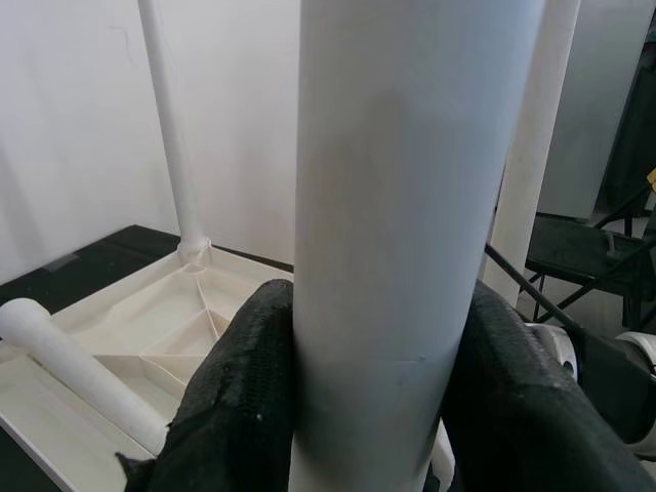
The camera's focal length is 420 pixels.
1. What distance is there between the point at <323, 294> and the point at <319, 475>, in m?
About 0.039m.
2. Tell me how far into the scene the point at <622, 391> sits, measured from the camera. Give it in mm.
About 231mm.
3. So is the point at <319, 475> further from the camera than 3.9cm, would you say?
Yes.
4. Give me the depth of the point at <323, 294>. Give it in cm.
About 6.3cm.
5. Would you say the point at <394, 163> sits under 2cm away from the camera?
No.
